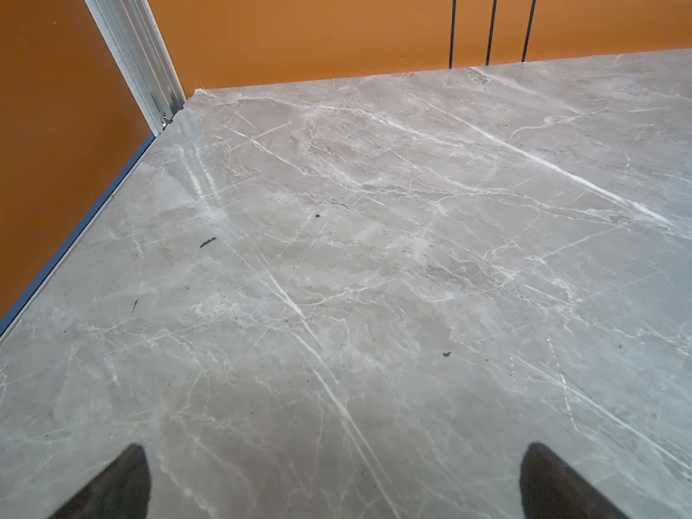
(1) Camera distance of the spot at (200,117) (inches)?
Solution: I'd say 15.4 inches.
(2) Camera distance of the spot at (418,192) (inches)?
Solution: I'd say 10.7 inches.
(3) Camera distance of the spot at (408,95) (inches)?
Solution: I'd say 14.2 inches.
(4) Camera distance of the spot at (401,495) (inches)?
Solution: I'd say 6.1 inches.
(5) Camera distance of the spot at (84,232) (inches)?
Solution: I'd say 11.6 inches.
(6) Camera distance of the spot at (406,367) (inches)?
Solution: I'd say 7.5 inches.
